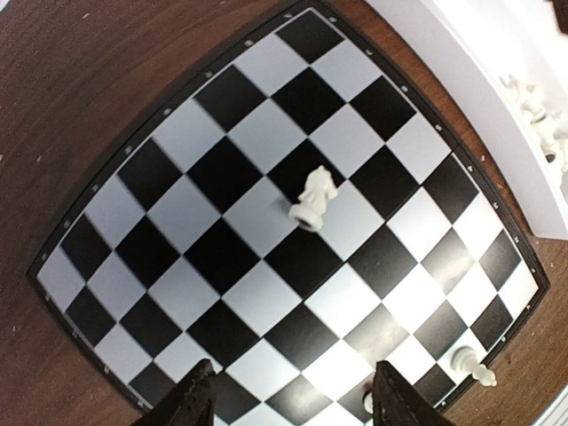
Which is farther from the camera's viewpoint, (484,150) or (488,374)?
(484,150)

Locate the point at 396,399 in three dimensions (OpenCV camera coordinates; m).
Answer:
(0.029, 0.050, 0.070)

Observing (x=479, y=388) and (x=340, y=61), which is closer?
(x=340, y=61)

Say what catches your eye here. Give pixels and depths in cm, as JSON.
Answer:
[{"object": "white knight", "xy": [314, 197], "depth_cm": 14.8}]

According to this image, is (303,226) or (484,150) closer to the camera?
(303,226)

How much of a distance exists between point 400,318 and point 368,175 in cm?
8.6

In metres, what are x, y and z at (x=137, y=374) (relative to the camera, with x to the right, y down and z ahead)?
(-0.099, 0.098, 0.156)

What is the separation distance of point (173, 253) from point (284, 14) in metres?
0.159

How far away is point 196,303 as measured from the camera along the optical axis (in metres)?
0.157

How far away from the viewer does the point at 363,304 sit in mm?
161

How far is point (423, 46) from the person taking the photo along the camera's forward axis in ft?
0.543

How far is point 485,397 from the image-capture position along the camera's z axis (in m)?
0.187

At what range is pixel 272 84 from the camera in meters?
0.157

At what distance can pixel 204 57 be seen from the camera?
170 millimetres

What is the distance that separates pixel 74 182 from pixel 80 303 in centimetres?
8.2

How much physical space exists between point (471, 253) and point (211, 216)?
159 mm

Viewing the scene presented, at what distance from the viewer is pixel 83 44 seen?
0.164 m

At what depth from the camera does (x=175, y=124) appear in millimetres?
154
